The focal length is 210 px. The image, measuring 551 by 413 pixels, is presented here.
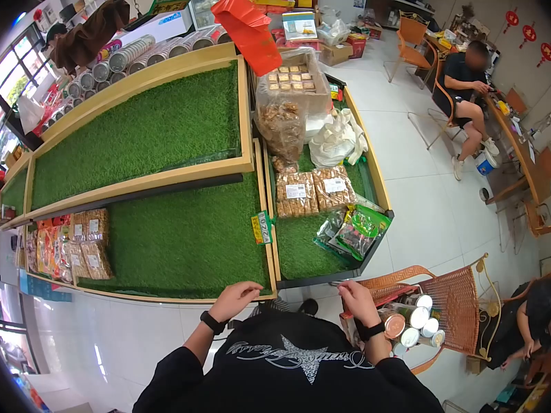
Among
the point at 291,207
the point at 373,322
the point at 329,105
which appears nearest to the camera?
the point at 373,322

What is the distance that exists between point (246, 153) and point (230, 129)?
10.4cm

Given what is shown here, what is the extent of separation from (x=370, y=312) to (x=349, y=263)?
1.412 feet

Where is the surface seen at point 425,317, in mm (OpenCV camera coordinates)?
(545, 416, 550)

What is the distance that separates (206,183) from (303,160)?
0.622 meters

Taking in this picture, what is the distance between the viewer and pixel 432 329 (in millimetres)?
565

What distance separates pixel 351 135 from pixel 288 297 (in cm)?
107.1

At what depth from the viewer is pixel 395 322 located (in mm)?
577

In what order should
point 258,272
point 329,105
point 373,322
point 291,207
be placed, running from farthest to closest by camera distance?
1. point 329,105
2. point 291,207
3. point 258,272
4. point 373,322

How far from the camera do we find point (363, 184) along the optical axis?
3.095 ft

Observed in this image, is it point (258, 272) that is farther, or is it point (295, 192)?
point (295, 192)

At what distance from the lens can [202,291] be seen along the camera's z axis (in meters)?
0.753

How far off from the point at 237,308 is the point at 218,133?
40.3 cm

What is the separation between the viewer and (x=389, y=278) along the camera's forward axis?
0.750 meters

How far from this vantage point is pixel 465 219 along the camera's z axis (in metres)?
1.398

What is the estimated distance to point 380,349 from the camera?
0.341 metres

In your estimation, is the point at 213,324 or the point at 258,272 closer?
the point at 213,324

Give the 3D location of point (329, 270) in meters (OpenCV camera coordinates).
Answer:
(0.222, 0.264, 0.823)

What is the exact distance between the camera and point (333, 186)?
0.879 metres

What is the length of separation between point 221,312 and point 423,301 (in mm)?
772

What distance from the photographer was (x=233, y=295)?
0.430m

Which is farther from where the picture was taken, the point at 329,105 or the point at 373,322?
the point at 329,105

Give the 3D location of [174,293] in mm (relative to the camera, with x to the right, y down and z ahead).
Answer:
(-409, 353, 731)
